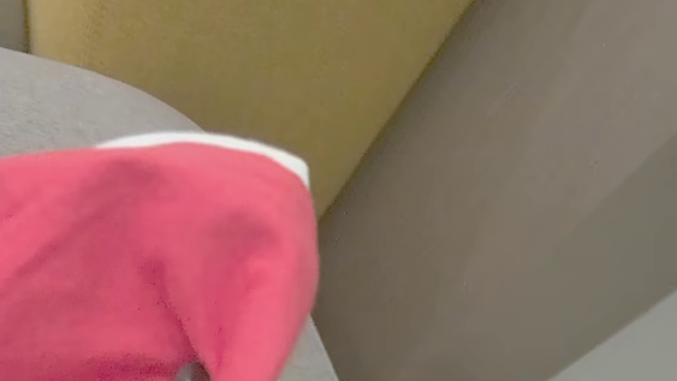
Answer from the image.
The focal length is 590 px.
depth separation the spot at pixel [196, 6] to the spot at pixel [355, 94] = 0.096 metres
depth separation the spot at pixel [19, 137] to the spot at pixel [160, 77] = 0.177 metres
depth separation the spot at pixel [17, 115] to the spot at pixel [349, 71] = 0.219 metres
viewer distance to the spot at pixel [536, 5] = 0.483 metres
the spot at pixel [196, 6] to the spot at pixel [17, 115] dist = 0.174 metres
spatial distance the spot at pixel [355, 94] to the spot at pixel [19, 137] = 0.299 metres
